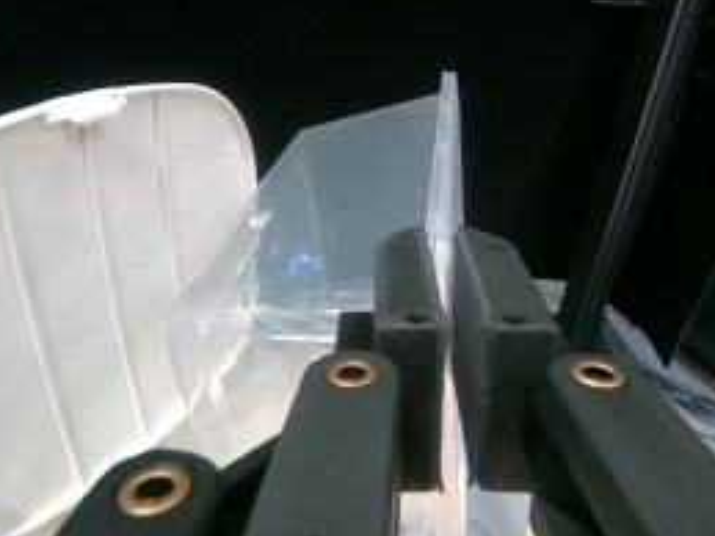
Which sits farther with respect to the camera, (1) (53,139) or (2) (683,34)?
(2) (683,34)

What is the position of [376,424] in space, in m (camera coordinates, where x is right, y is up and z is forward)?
(0.002, -0.017, 0.065)

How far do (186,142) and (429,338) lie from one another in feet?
0.642

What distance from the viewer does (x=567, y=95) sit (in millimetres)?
1347

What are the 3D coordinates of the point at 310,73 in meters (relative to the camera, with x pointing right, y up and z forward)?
(-0.089, 0.373, 1.142)

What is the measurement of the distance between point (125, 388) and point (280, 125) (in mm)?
988

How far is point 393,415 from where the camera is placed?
0.218ft

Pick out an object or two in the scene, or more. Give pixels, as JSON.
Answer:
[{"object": "clear tub", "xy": [349, 238]}]

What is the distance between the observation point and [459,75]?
1.250 metres

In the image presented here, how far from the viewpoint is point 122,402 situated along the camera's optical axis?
0.254 meters

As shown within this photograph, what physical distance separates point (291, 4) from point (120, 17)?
0.950 ft

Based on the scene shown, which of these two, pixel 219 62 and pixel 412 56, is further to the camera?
pixel 412 56

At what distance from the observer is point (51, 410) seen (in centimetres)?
22.3

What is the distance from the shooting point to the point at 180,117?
0.793ft

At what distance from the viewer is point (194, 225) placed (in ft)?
0.867

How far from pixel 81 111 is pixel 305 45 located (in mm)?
983

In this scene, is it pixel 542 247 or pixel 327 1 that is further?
pixel 542 247

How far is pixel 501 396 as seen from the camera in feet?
0.260
